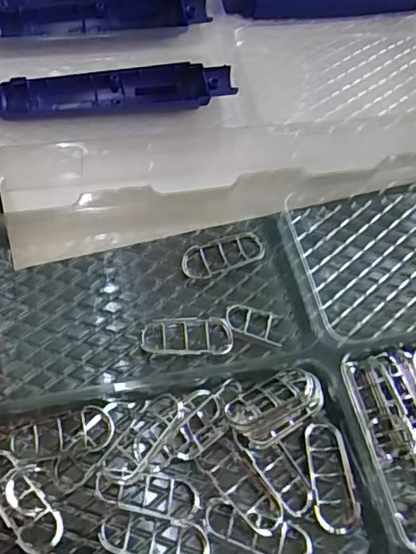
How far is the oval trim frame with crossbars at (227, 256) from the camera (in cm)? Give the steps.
Opposite edges: (180, 266), (263, 246)
Physical span: about 5.3 cm
Span in pixels = sqrt((263 - 180)^2 + (266 - 246)^2) = 85 px
Focal length: about 540 px
Depth = focal length * physical span / span in pixels = 540 * 5.3 / 85 = 33.7 cm
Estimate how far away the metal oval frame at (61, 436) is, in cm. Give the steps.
Opposite edges: (10, 451), (114, 423)
Physical span: about 5.5 cm
Span in pixels = sqrt((114 - 10)^2 + (451 - 423)^2) = 108 px
Depth = focal length * physical span / span in pixels = 540 * 5.5 / 108 = 27.5 cm
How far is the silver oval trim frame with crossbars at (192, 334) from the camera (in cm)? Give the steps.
Opposite edges: (140, 337), (233, 336)
Physical span: about 5.3 cm
Span in pixels = sqrt((233 - 140)^2 + (337 - 336)^2) = 93 px
Depth = focal length * physical span / span in pixels = 540 * 5.3 / 93 = 30.8 cm
